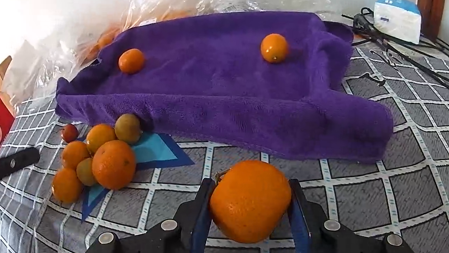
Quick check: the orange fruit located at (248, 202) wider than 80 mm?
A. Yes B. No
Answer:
B
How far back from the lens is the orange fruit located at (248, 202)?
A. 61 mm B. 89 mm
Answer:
B
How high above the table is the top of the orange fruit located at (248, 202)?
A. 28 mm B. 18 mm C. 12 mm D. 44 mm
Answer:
D
